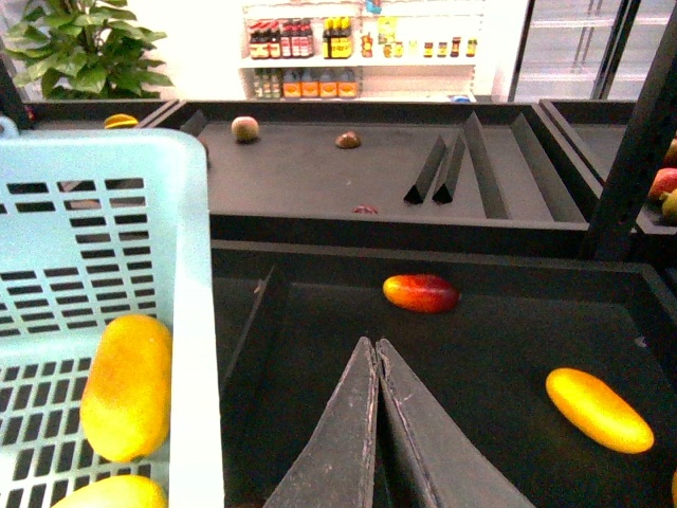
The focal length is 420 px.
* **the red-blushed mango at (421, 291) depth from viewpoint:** 691 millimetres
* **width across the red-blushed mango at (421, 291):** 63 millimetres
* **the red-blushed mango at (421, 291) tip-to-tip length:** 124 millimetres
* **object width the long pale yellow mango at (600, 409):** 64 millimetres
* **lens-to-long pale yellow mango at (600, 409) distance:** 503 millimetres
